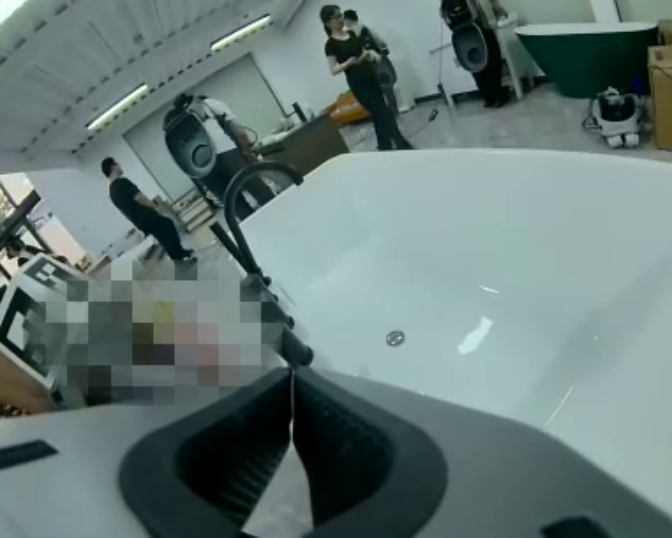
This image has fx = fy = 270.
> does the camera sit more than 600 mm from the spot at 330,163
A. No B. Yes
B
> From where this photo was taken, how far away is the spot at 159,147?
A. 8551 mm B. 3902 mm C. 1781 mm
B
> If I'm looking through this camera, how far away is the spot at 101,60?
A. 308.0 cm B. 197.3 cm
B
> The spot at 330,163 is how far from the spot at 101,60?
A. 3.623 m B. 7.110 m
A
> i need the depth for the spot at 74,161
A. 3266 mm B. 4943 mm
A
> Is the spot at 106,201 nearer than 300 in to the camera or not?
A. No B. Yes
B
